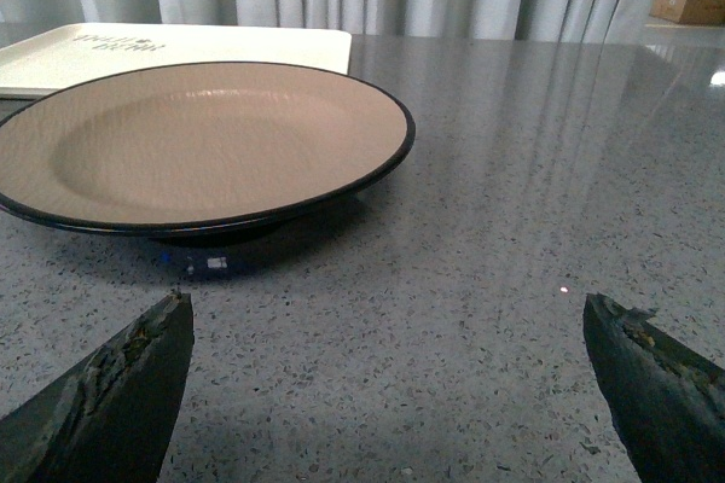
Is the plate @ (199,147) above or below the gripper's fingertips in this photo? above
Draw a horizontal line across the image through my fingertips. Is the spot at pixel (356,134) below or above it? above
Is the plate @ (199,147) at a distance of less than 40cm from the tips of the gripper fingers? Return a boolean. true
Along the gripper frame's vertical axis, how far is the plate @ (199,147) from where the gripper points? down: 5.2cm
